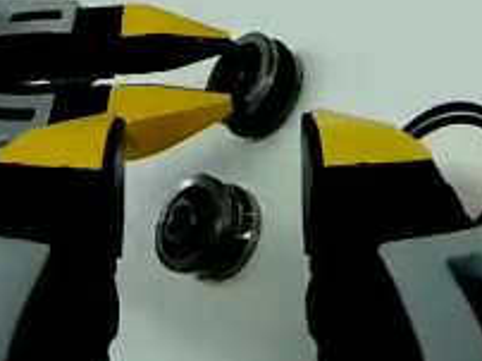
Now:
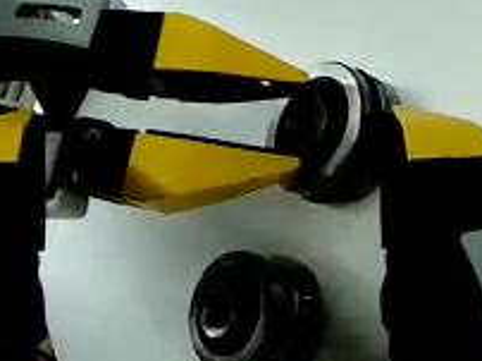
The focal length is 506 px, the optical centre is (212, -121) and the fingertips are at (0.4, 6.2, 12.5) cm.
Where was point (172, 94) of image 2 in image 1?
[135, 70]
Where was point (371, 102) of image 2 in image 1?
[281, 60]
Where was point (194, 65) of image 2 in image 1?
[148, 31]
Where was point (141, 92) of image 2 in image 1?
[113, 69]
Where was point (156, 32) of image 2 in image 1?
[119, 16]
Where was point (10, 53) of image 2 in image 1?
[9, 46]
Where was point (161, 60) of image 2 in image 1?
[125, 32]
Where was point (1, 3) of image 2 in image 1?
out of view
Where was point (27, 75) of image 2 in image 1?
[25, 60]
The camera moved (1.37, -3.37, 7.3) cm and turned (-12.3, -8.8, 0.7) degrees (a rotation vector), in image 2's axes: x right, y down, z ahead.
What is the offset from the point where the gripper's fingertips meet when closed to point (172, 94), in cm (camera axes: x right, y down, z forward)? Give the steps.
Match in image 1: (135, 70)
Lens distortion: significant, but it mostly cancels in the depth
With the camera's turn undone = (135, 70) rotated by (12.3, 8.8, -0.7) degrees = (217, -48)
Shift in y = -48 − 94 = -142 px
Pixels from centre = -48 − (-121) = 73 px
Depth = (focal length × move down − pixels from centre × move ahead) / shift = (506 × (-3.37) − 73 × 7.3) / (-142) = (-1705.22 − 532.9) / (-142) = -2238.12 / (-142) = 15.8 cm
Right of the camera ≈ -1.3 cm
Down from the camera ≈ 7.2 cm
From the fingertips = (right, down, depth) − fingertips = (-1.3, 7.2, 15.8) − (0.4, 6.2, 12.5) = (-1.7, 1.0, 3.3) cm
Between the fingers? no
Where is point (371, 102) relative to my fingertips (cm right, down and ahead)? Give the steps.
Match in image 1: (281, 60)
Lens distortion: too large to triangulate
Depth by eye ≈ 12.5 cm
Right of the camera ≈ 4.4 cm
Down from the camera ≈ 6.1 cm
From the fingertips = (right, down, depth) − fingertips = (4.4, 6.1, 12.5) − (0.4, 6.2, 12.5) = (4.0, -0.1, 0.0) cm
Between the fingers? maybe
